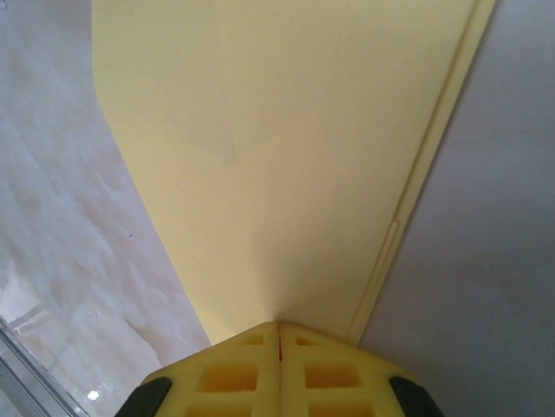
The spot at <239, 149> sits 0.08 meters from the camera.
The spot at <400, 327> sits 0.07 meters from the camera.
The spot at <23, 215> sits 0.15 meters from the camera.
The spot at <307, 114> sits 0.07 meters from the camera.
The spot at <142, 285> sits 0.12 meters from the camera.
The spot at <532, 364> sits 0.06 meters from the camera.
